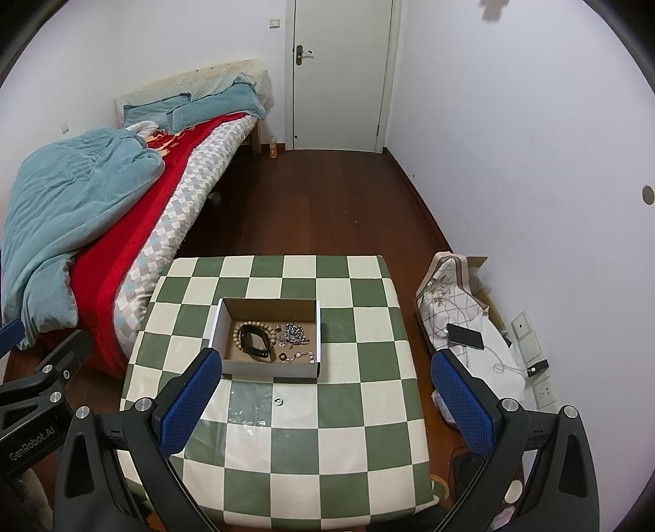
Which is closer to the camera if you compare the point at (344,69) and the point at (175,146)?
the point at (175,146)

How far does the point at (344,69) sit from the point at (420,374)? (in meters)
2.29 m

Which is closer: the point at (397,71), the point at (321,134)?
the point at (397,71)

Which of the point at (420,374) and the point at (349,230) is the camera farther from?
the point at (349,230)

